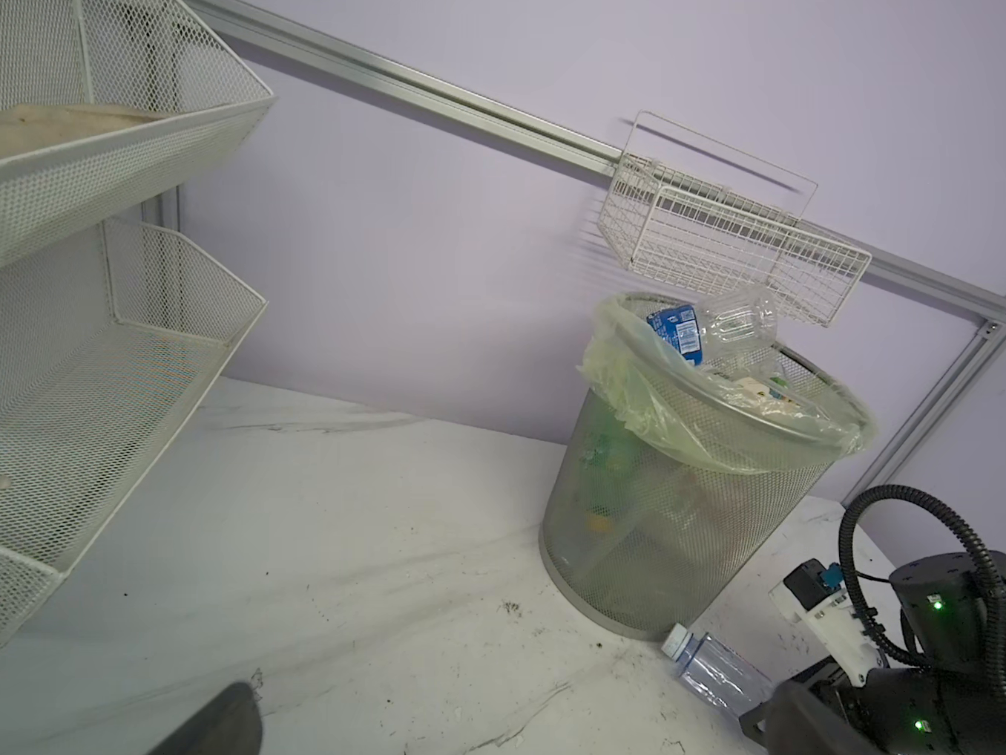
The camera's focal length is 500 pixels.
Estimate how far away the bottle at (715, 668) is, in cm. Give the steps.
Physical size ≈ 5.6 cm
Opposite edges: (697, 694), (730, 649)
Size in the image = √((730 − 697)² + (694 − 649)²) = 56 px
Distance = focal length × physical size / size in the image = 500 × 5.6 / 56 = 50.0 cm
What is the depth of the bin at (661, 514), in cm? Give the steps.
Physical size ≈ 22.8 cm
Opposite edges: (582, 371), (760, 545)
Size in the image = √((760 − 582)² + (545 − 371)²) = 249 px
Distance = focal length × physical size / size in the image = 500 × 22.8 / 249 = 45.8 cm
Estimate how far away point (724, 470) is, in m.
0.41
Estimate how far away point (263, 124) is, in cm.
56.2
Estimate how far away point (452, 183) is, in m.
0.61
